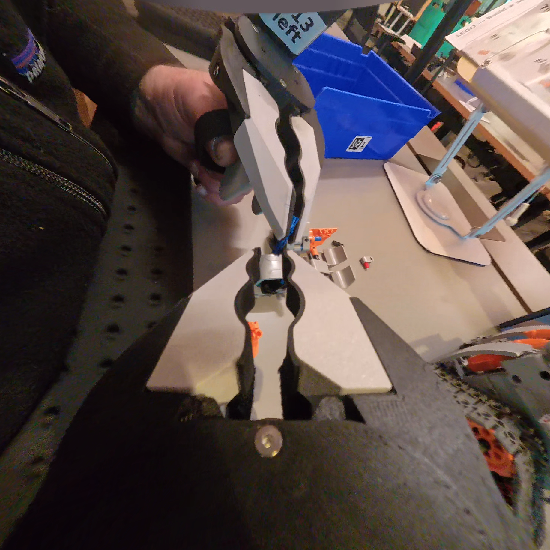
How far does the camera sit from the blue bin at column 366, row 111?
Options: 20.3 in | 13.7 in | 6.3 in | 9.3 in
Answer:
13.7 in
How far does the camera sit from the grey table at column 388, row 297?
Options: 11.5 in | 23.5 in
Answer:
11.5 in
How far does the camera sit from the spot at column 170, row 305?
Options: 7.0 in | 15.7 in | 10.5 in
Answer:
7.0 in
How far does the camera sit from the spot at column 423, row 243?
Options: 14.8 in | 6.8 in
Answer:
14.8 in
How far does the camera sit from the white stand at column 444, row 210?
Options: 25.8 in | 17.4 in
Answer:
17.4 in
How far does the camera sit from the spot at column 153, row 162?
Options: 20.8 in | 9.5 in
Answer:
9.5 in
